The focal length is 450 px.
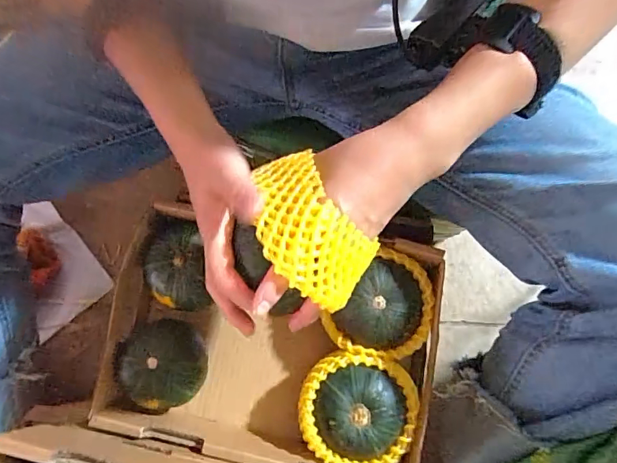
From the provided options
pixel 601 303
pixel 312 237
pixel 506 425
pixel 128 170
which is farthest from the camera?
pixel 128 170

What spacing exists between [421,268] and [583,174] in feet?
0.533

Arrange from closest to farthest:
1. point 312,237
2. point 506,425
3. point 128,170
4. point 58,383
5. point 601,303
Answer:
1. point 312,237
2. point 601,303
3. point 506,425
4. point 128,170
5. point 58,383

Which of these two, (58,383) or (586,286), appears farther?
(58,383)

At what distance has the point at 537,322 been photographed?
38.5 cm

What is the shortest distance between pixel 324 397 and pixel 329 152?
0.772 ft

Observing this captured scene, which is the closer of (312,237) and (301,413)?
(312,237)

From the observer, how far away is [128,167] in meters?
0.456

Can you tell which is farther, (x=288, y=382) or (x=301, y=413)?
(x=288, y=382)

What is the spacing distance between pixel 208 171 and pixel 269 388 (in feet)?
0.868

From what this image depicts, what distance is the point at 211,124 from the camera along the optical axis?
13.74 inches

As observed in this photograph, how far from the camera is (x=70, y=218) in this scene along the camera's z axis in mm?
660

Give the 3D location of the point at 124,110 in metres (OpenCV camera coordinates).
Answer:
(-0.181, -0.119, 0.440)

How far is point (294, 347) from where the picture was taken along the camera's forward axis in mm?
482

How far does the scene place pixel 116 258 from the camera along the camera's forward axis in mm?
651

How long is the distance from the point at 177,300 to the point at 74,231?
1.055ft

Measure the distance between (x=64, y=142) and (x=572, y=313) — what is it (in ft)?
1.530

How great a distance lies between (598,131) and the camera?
14.00 inches

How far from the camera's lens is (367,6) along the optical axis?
382 mm

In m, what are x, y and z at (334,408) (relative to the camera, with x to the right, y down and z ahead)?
(0.025, 0.165, 0.417)

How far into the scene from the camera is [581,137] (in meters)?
0.357

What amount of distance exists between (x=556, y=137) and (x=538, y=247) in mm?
92

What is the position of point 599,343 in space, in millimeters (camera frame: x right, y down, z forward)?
(221, 84, 337)
